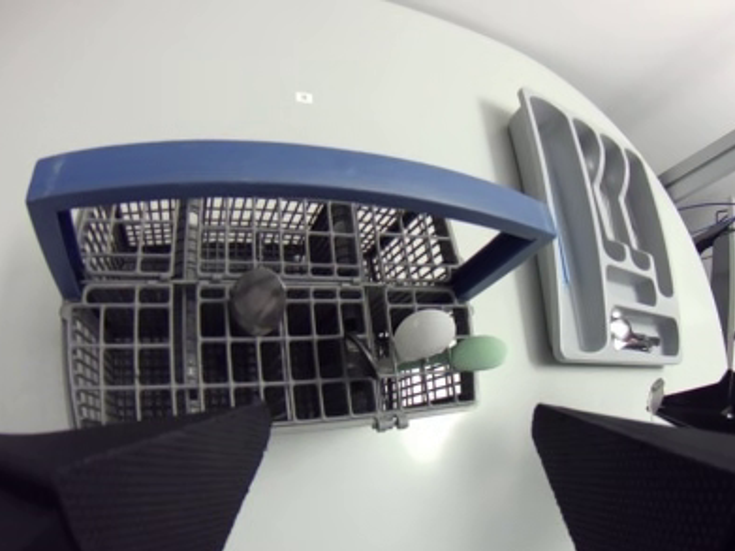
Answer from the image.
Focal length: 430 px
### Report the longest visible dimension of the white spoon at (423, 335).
1.3 inches

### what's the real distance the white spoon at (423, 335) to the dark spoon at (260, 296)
3.2 inches

